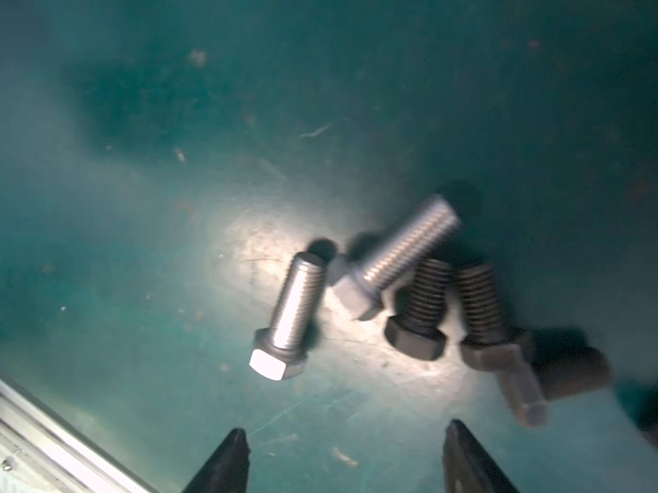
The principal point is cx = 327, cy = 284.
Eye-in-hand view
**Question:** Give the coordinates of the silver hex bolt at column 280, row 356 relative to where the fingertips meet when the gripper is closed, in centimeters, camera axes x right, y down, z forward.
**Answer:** (-2.2, -1.8, 3.9)

